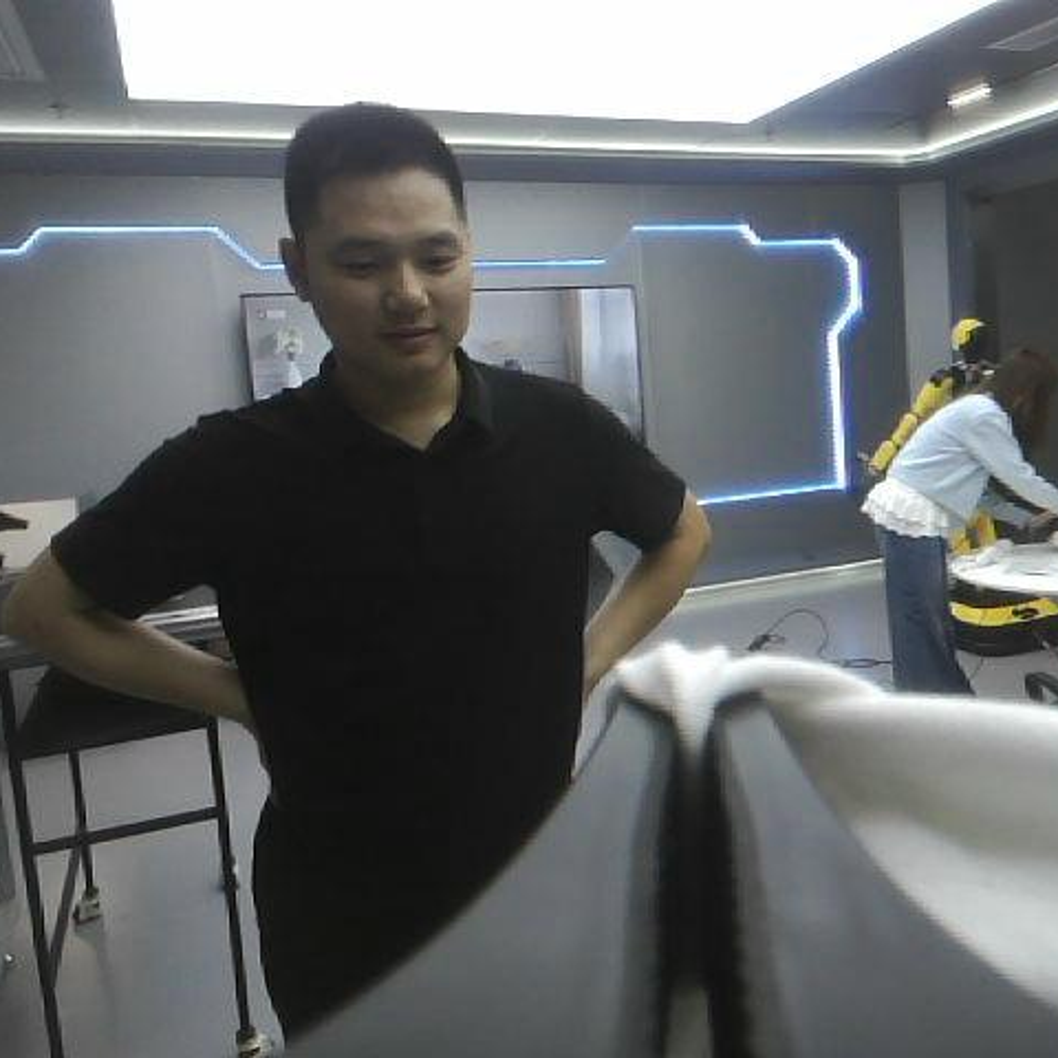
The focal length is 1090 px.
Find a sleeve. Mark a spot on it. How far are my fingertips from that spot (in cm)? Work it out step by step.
Where the fingertips would meet: at (702, 760), depth ≈ 12.0 cm
Sleeve: at (139, 545), depth ≈ 88.0 cm
Forward = object depth − fingertip depth = 88.0 − 12.0 = 76.0 cm
Right of the fingertips ≈ -44.0 cm
Down from the fingertips ≈ 2.5 cm
Distance = √(forward² + right² + down²) = √(76.0² + (-44.0)² + 2.5²) = 87.9 cm
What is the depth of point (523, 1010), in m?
0.062
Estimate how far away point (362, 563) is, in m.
0.905
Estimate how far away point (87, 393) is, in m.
4.376
